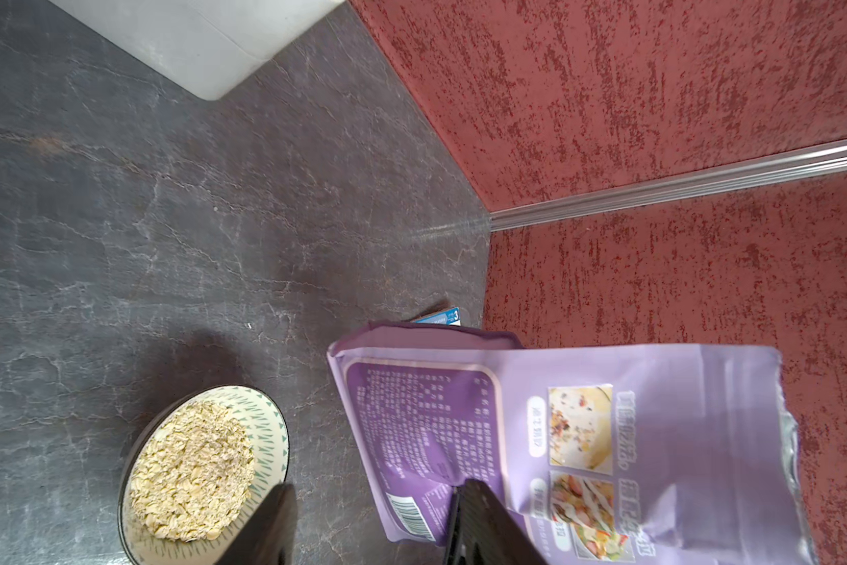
Along the direction of approach, how far does the oats at [189, 471] lie ahead of the tips?
Answer:
Roughly 9.6 centimeters
Along the direction of approach, how far does the bowl at [272, 424] lie ahead of the tips?
Answer:
Roughly 14.5 centimeters
Along the direction of approach, how far does the white three-drawer box at [189, 37] lie ahead of the tips?
Answer:
Roughly 22.3 centimeters
Test item: indicate whether the oats at [189, 471] is located left or right of the gripper.
Answer:
Left
What is the lateral distance, with direction, from the gripper tips to the bowl at [272, 424]?
Answer:
8.6 centimeters left
Determine the left-right offset of the white three-drawer box at [189, 37] from the fingertips.
Answer:
12.9 centimeters left
